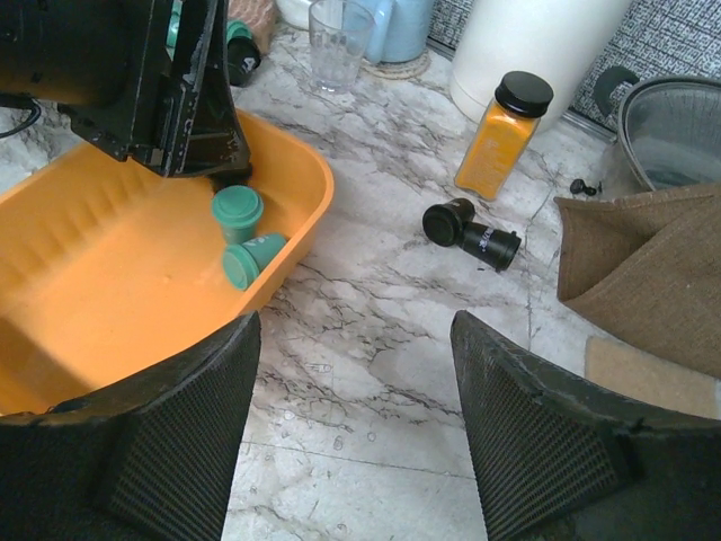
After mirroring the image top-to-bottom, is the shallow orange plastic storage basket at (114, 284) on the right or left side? left
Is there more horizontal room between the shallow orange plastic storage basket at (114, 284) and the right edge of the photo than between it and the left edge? yes
